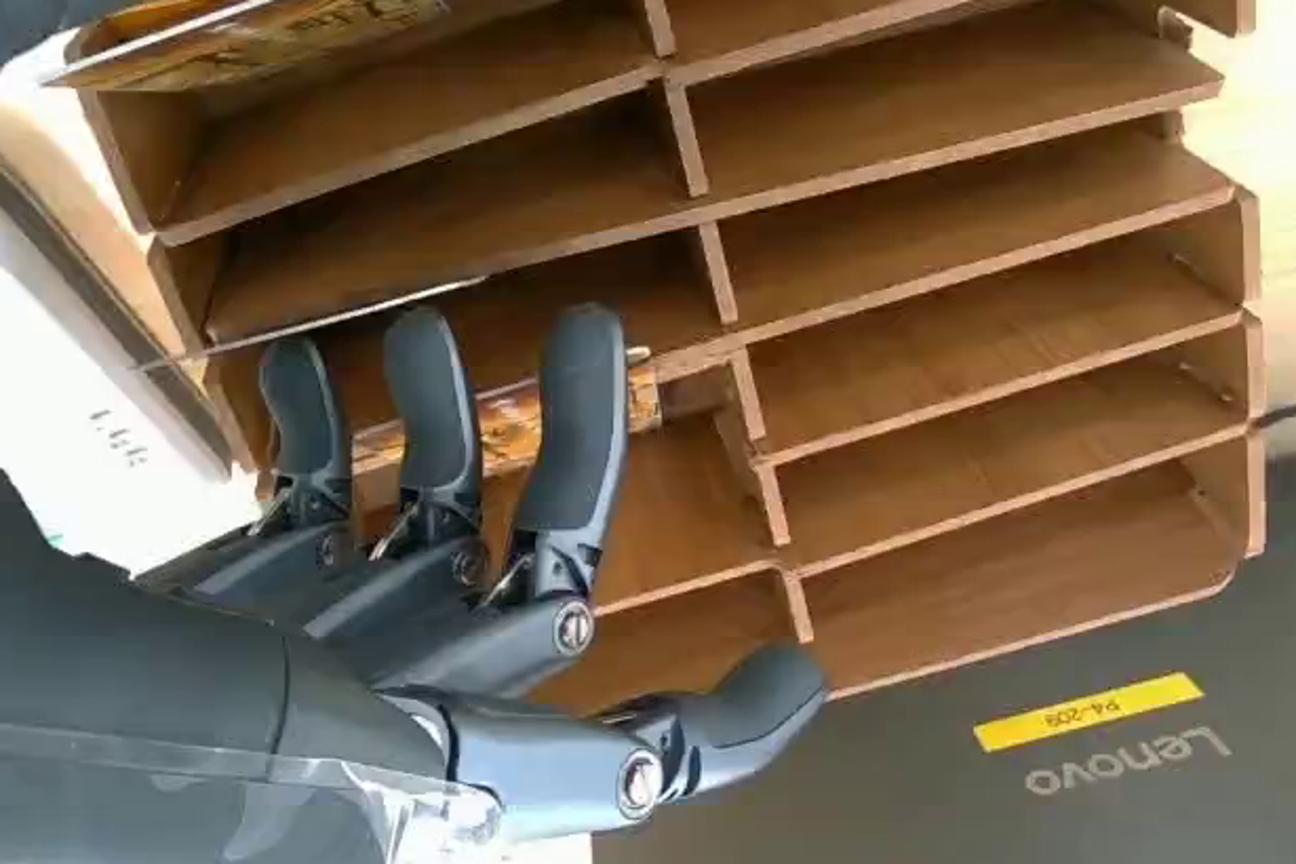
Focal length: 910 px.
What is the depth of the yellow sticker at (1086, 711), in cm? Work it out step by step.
True size ≈ 7.5 cm
Edge pixels: (978, 739), (1192, 684)
Apparent size = √((1192 − 978)² + (739 − 684)²) = 221 px
Depth = focal length × true size ÷ apparent size = 910 × 7.5 ÷ 221 = 30.9 cm
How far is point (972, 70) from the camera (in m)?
0.19
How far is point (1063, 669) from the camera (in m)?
0.34
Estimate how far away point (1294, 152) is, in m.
0.29
